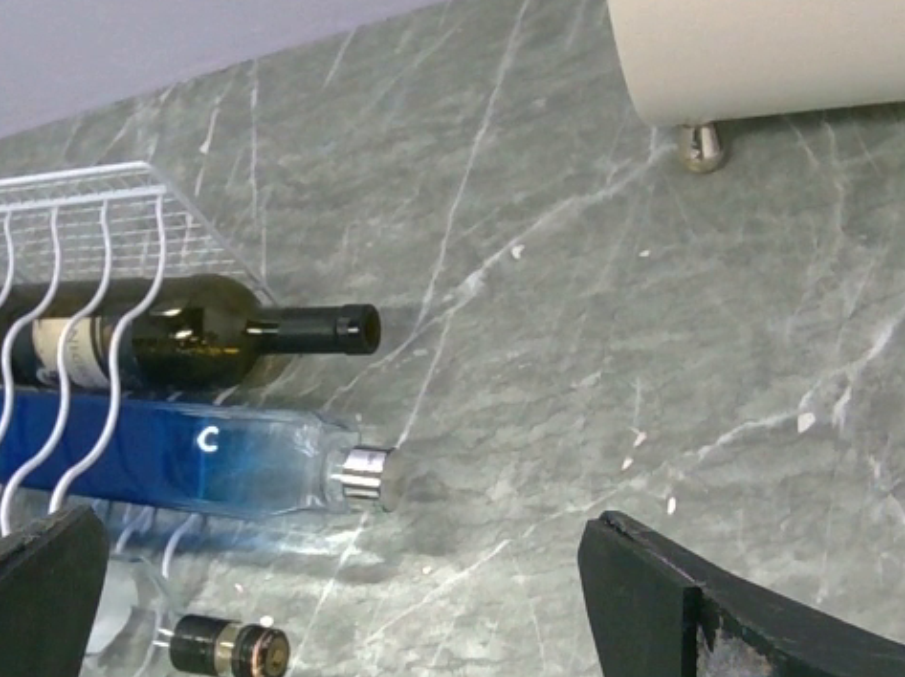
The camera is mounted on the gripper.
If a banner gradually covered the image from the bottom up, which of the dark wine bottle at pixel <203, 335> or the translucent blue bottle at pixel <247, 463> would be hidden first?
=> the translucent blue bottle
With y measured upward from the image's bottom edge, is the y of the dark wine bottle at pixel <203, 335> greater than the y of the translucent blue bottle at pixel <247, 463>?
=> yes
